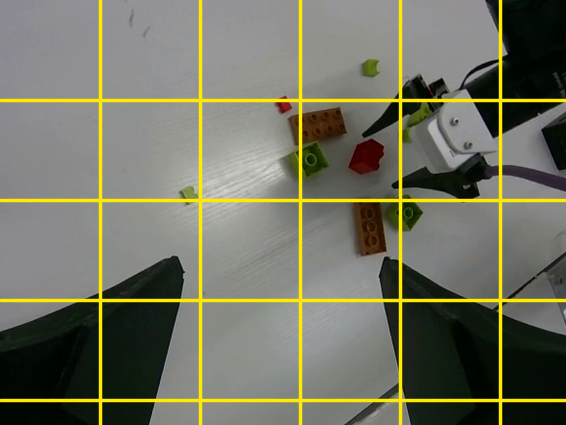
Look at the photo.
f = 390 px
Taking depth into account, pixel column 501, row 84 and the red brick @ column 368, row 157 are 0.158 m apart.
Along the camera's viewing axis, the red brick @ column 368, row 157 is 0.430 m out.
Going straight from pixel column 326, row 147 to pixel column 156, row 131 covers 0.186 m.
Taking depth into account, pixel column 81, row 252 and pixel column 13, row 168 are 0.090 m apart.
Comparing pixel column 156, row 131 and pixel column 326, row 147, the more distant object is pixel column 326, row 147.
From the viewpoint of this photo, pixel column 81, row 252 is 0.346 m away.
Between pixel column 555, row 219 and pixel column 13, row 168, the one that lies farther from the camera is pixel column 555, row 219.
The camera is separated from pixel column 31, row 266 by 0.331 m.
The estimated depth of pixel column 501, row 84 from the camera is 0.297 m.
